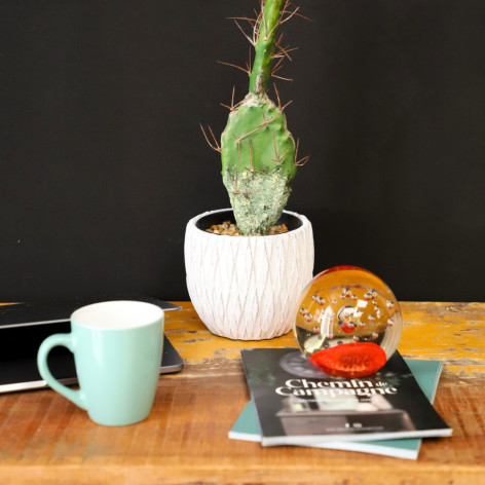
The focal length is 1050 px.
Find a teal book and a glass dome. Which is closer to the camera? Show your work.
Teal book: at (375, 447), depth ≈ 89.1 cm
Glass dome: at (347, 322), depth ≈ 102.8 cm
Comparison: 89.1 < 102.8
Answer: teal book
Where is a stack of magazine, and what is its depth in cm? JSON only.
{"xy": [338, 404], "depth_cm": 94.5}
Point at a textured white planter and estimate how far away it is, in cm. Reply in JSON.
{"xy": [248, 276], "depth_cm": 109.6}
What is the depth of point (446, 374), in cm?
104.2
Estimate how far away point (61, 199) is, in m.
1.262
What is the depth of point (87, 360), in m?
0.926
